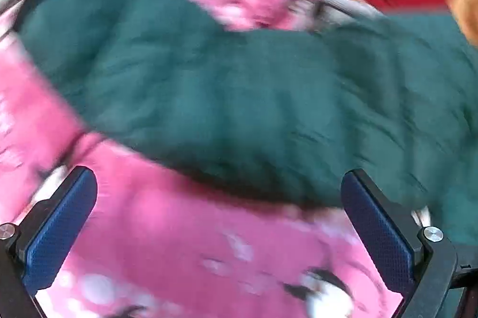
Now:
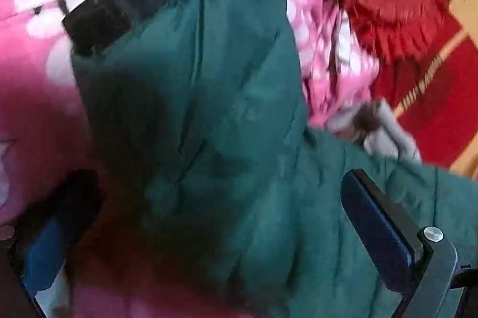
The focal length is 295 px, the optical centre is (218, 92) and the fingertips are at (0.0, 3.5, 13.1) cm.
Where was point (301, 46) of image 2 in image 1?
out of view
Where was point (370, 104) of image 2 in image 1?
out of view
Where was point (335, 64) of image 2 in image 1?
out of view
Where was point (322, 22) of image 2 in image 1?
out of view
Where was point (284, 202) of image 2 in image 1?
[209, 94]
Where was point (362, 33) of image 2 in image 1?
out of view
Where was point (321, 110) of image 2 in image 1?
[261, 16]
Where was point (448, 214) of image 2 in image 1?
[409, 51]
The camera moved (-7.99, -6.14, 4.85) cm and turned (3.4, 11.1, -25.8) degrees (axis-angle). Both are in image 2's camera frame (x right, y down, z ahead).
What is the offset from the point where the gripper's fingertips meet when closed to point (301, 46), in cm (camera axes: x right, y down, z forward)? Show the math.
Match in image 1: out of view, so can't triangulate
Depth ≈ 22.3 cm
Right of the camera ≈ 6.5 cm
Down from the camera ≈ -3.6 cm
Offset = (right, down, depth) - fingertips = (6.5, -3.6, 22.3) - (0.0, 3.5, 13.1) = (6.5, -7.1, 9.2) cm
Between the fingers? no
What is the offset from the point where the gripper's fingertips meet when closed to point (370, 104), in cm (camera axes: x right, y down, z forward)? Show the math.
Match in image 1: out of view, so can't triangulate
Depth ≈ 27.8 cm
Right of the camera ≈ 15.8 cm
Down from the camera ≈ 1.2 cm
Offset = (right, down, depth) - fingertips = (15.8, 1.2, 27.8) - (0.0, 3.5, 13.1) = (15.8, -2.3, 14.7) cm
Between the fingers? no
